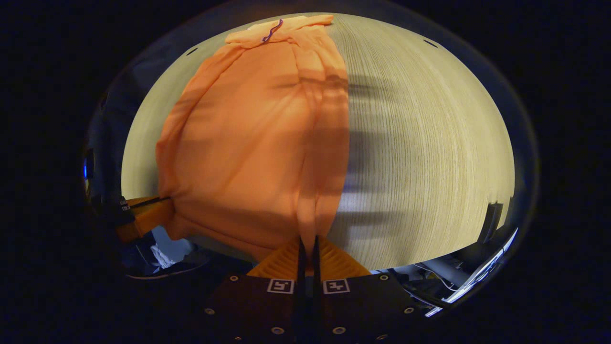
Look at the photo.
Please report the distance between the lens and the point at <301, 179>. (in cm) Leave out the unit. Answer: 13.5
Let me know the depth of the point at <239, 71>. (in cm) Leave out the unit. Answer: 15.1
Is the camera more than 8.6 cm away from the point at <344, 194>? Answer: Yes
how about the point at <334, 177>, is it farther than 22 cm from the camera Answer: No
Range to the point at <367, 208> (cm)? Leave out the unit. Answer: 13.5
